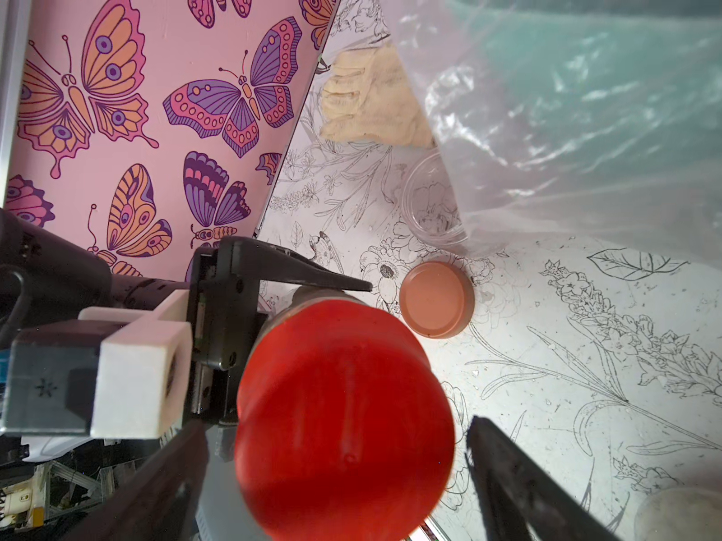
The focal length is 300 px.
Camera-to-surface at (206, 372) range? 17.0 cm
what is distance of the surface at (578, 37) to the camera 6.8 cm
Could you figure out which of the surface at (515, 391) and the surface at (474, 93) is farther away? the surface at (515, 391)
Quick one: depth of the surface at (333, 349)? 8.4 cm
In this picture, how far from the camera is the surface at (450, 329)? 33.6 cm
Guess how far the surface at (477, 457) is from the lens. 9.6 cm
